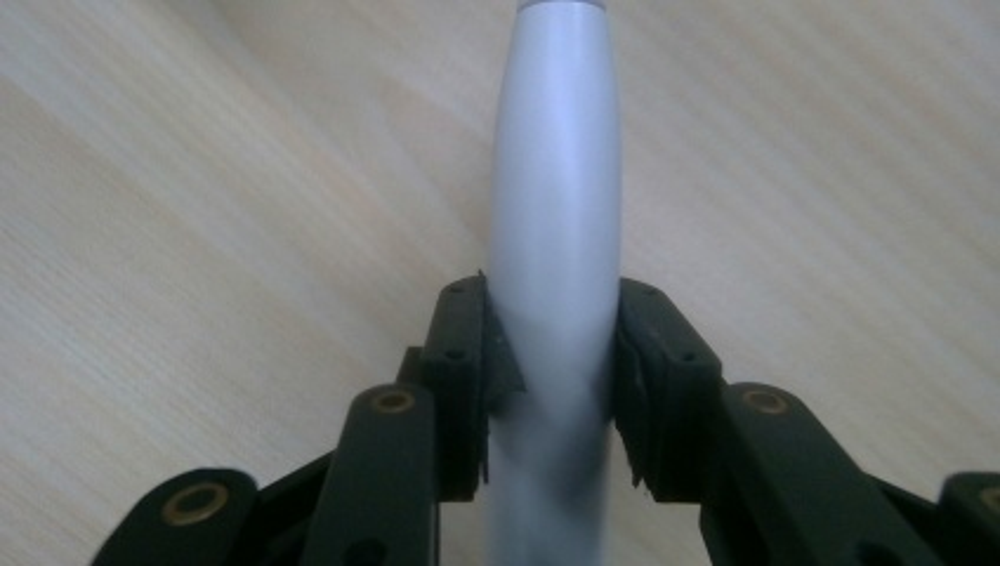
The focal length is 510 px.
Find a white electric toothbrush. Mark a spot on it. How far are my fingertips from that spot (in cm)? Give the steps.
Where the fingertips would meet: at (539, 312), depth ~ 11.2 cm
White electric toothbrush: at (555, 213), depth ~ 8.5 cm
Forward = object depth - fingertip depth = 8.5 - 11.2 = -2.7 cm
Right of the fingertips ~ 0.1 cm
Down from the fingertips ~ -1.8 cm
Straight-line distance = sqrt(forward**2 + right**2 + down**2) = sqrt((-2.7)**2 + 0.1**2 + (-1.8)**2) = 3.2 cm
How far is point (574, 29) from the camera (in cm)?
8.5
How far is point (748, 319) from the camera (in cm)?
15.4
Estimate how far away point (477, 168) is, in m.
0.15
